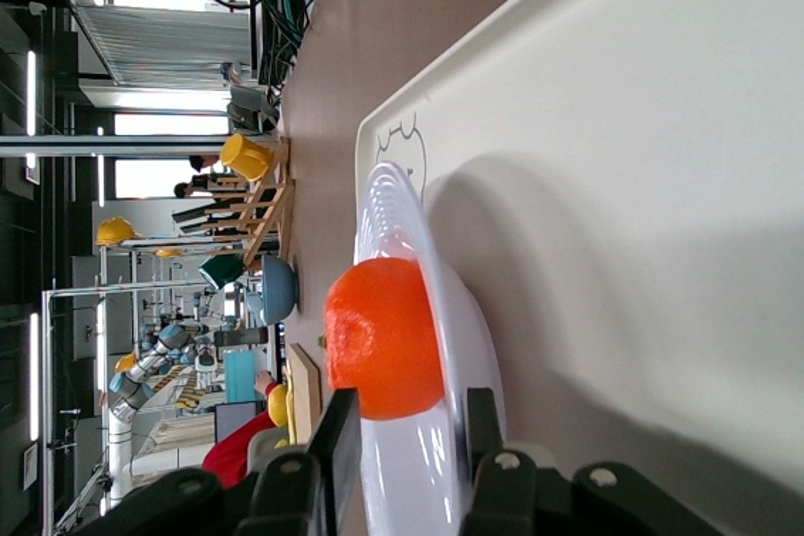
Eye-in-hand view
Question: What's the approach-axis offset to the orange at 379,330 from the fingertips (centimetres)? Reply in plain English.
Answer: The approach-axis offset between the TCP and the orange at 379,330 is 4.7 centimetres.

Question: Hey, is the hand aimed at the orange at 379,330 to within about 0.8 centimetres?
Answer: No

